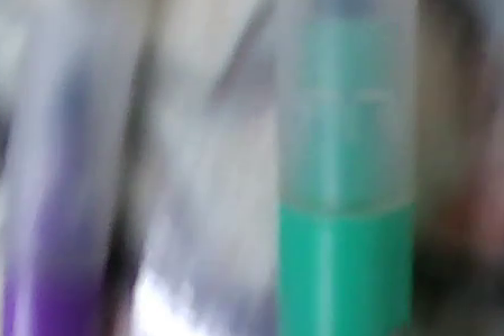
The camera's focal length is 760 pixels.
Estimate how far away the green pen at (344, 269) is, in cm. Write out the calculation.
Actual size ≈ 1.4 cm
Edges: (280, 269), (411, 271)
Size in the image = sqrt((411 - 280)^2 + (271 - 269)^2) = 131 px
Depth = focal length * actual size / size in the image = 760 * 1.4 / 131 = 8.1 cm
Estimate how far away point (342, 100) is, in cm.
7.5
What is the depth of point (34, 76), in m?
0.092
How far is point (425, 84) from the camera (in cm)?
9.1
